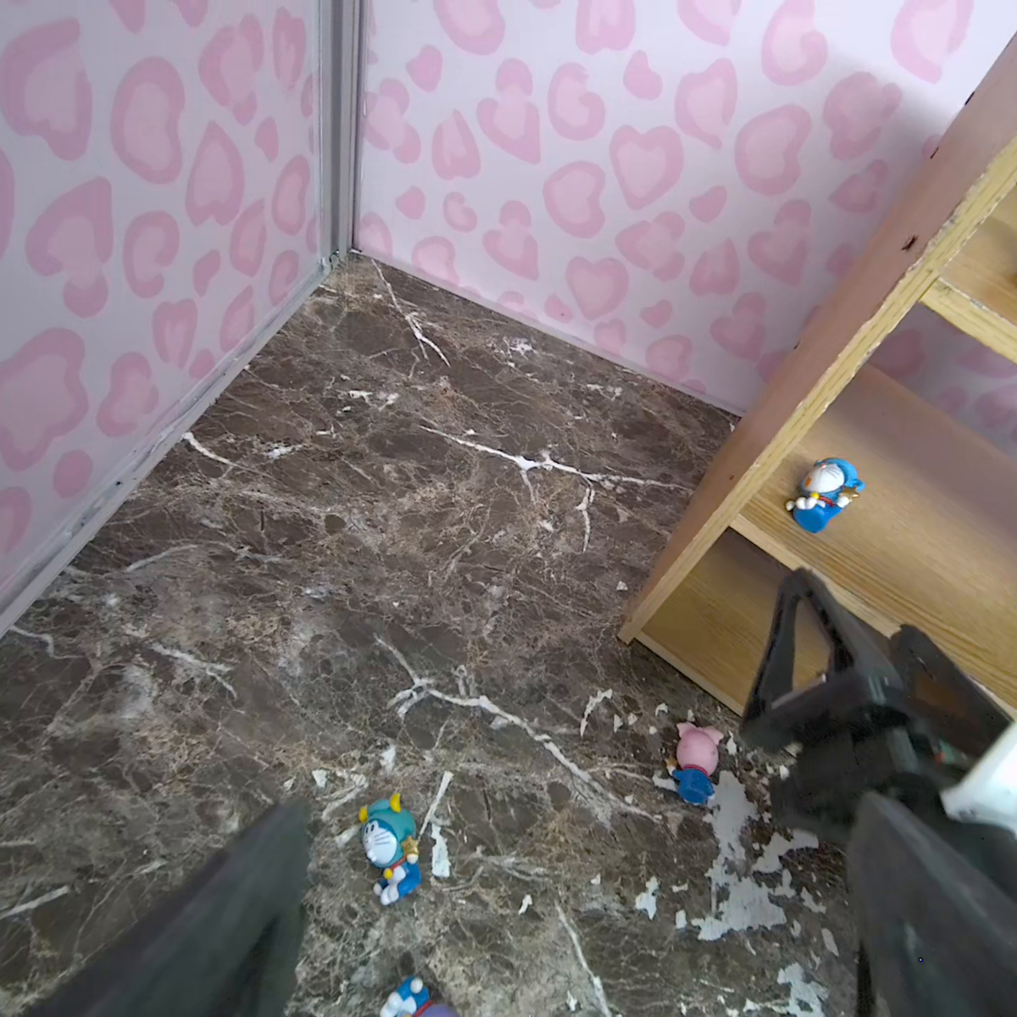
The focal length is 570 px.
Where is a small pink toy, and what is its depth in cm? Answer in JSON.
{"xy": [699, 739], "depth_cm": 41.3}
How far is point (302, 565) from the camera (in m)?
0.416
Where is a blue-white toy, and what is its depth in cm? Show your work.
Pixel: (830, 485)
Opposite edges: (795, 521), (852, 464)
Span in the image = sqrt((852 - 795)^2 + (521 - 464)^2) = 81 px
Physical span ≈ 5.0 cm
Depth = focal length * physical span / span in the image = 570 * 5.0 / 81 = 35.2 cm
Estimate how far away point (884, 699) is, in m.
0.205
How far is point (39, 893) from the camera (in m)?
0.279
